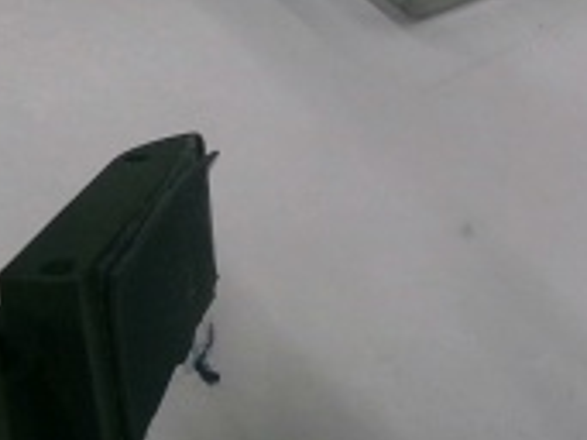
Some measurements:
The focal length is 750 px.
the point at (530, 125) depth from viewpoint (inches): 7.5
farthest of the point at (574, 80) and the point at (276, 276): point at (574, 80)
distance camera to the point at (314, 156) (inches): 6.6
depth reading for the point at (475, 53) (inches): 8.1
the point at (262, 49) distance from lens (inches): 7.4
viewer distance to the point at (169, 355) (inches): 3.5
